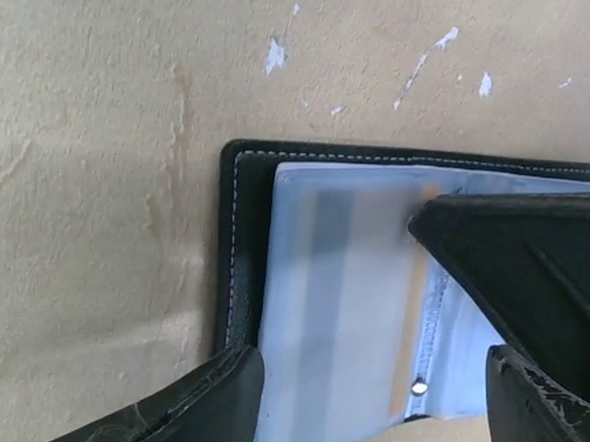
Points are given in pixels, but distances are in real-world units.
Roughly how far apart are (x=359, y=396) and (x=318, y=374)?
2.1 cm

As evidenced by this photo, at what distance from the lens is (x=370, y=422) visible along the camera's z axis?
0.665ft

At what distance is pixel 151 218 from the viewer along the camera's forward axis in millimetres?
156

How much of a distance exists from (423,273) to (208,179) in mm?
78

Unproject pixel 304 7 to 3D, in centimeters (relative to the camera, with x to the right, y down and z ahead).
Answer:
(0.3, -5.3, 15.3)

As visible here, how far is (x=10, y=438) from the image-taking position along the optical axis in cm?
16.0

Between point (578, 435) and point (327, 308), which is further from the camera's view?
point (327, 308)

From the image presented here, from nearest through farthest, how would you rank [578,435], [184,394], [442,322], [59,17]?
[578,435], [184,394], [59,17], [442,322]

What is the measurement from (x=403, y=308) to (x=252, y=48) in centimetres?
9.5

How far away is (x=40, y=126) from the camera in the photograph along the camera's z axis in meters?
0.140

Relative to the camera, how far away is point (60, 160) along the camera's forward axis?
144 mm

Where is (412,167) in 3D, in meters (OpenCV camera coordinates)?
(0.036, -0.016, 0.178)

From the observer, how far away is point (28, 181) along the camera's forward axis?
14.3 centimetres

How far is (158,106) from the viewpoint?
0.484 feet

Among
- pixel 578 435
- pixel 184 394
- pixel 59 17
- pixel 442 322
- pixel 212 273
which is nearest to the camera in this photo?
pixel 578 435

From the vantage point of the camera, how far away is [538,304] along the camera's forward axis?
0.154m

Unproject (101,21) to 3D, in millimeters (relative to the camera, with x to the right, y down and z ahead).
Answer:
(-40, -42, 138)

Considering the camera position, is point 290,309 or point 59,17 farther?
point 290,309

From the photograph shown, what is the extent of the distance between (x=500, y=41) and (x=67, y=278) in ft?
0.461

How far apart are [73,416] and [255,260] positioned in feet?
0.206

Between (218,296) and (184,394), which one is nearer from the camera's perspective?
(184,394)

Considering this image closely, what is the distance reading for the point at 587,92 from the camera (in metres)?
0.202

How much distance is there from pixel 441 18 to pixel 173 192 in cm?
9.0
